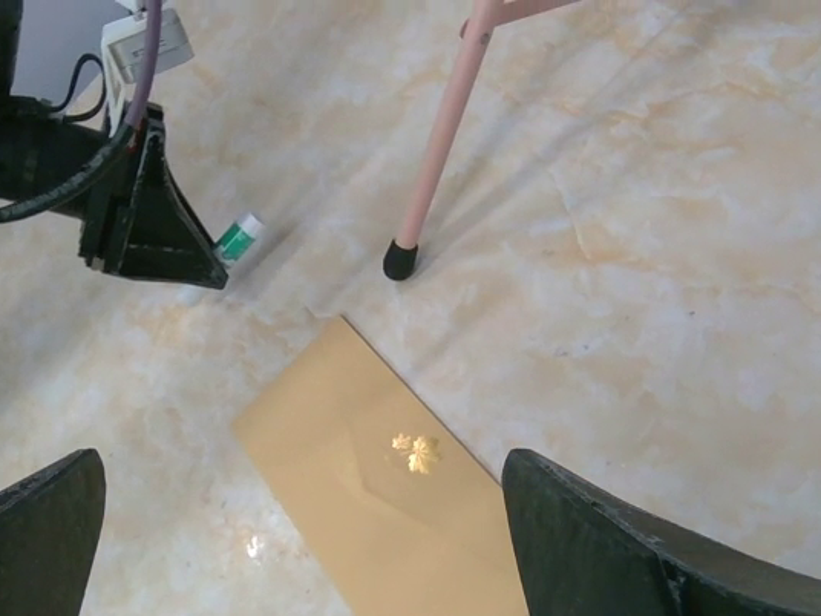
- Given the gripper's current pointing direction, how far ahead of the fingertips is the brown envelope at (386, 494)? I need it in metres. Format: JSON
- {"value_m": 0.116}
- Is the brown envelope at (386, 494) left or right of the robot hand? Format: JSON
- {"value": "right"}
